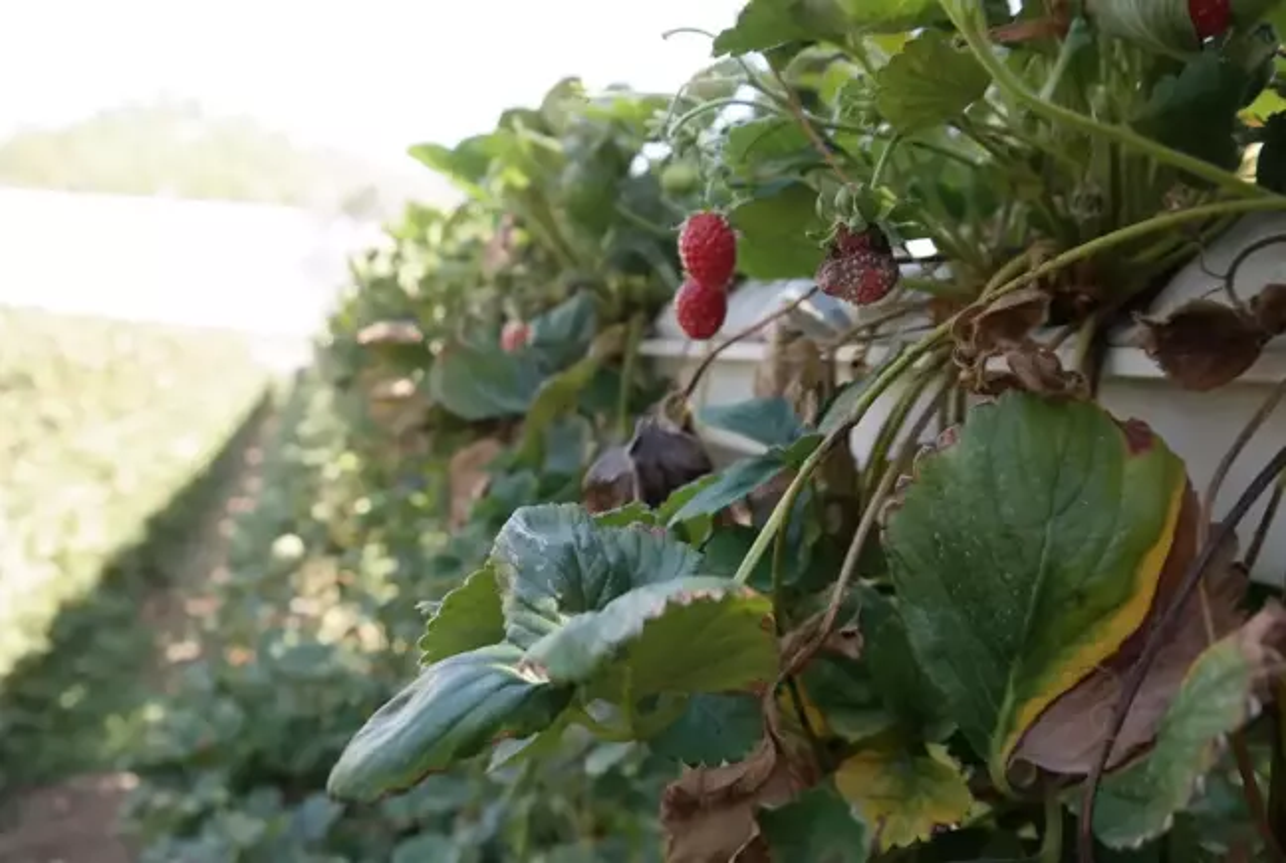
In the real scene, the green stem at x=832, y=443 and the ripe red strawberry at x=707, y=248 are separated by 13.7 centimetres, point to point.
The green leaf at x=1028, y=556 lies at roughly 47.7 centimetres from the camera.
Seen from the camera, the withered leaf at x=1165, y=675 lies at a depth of 45.9 centimetres.
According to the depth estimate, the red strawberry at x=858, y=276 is 54.6 centimetres from the camera.
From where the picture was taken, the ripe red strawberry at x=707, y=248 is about 65.2 centimetres away.
